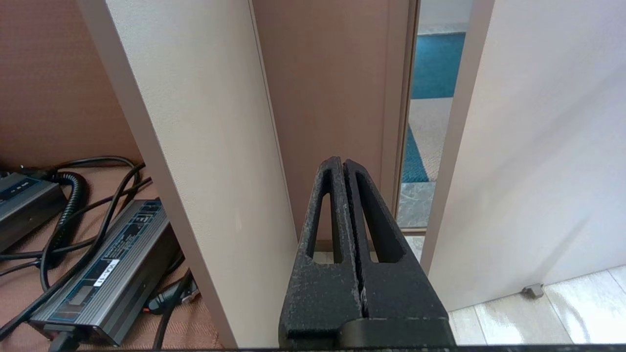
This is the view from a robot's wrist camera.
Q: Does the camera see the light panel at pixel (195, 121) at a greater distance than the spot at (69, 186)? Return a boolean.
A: False
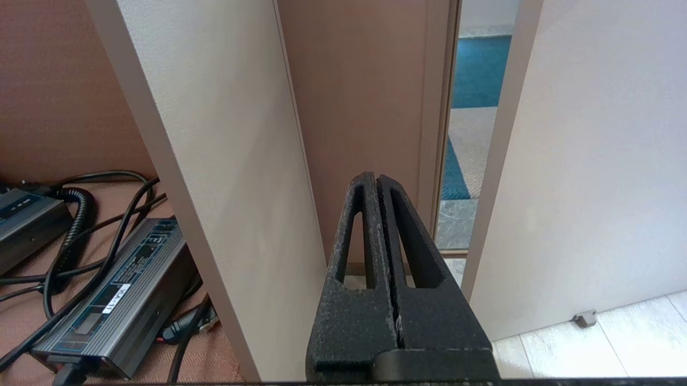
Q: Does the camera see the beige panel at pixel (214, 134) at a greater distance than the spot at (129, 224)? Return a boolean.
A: False
